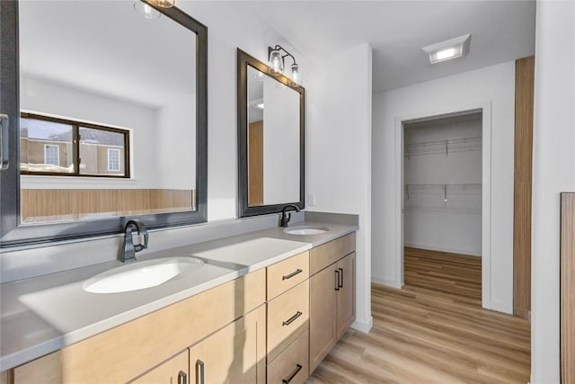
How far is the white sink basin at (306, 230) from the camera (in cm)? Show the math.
Opposite edges: (283, 230), (328, 230)
Actual size ≈ 37.2 cm
Size in pixels = 328 − 283 = 45 px
Focal length ≈ 260 px
Depth = focal length × actual size ÷ size in pixels = 260 × 37.2 ÷ 45 = 214.9 cm
